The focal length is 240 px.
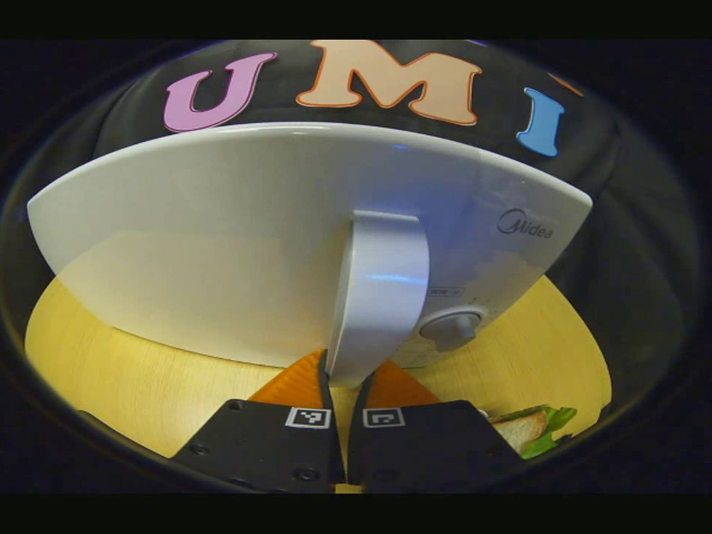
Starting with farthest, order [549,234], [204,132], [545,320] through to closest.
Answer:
1. [545,320]
2. [549,234]
3. [204,132]

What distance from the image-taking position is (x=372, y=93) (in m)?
0.364

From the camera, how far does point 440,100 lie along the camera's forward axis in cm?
35.0

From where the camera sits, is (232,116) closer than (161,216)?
No

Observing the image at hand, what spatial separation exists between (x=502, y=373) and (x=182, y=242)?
32.3 cm

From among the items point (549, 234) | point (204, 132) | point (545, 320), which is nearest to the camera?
point (204, 132)

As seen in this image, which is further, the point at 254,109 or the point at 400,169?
the point at 254,109

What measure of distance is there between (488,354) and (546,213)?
23.8 cm

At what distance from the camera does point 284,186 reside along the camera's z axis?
0.214ft

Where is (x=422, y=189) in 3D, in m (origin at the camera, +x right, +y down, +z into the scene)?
(0.021, -0.027, 0.068)

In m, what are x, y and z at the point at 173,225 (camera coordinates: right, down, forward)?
(-0.071, -0.019, 0.072)

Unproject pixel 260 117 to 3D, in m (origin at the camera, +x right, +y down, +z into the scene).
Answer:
(-0.194, -0.356, 0.372)

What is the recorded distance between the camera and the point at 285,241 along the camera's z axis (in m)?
0.082

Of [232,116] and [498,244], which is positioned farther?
[232,116]

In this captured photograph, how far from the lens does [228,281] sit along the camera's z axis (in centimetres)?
9.8

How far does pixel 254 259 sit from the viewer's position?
0.088m

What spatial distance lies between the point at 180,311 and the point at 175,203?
95mm

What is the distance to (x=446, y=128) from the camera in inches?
15.65

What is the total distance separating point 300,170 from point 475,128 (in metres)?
0.516

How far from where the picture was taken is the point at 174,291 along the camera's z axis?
0.104 metres

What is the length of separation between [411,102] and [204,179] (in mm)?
500

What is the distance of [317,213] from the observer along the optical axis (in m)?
0.073

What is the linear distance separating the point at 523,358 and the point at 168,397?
410mm
